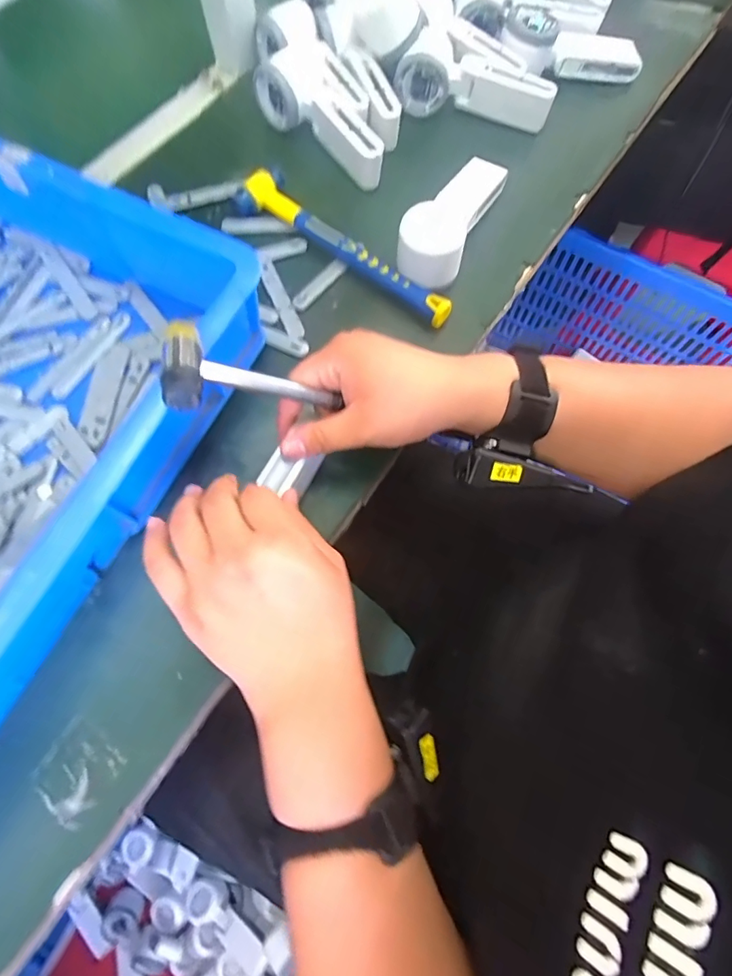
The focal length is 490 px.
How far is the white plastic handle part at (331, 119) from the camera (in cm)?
50.0
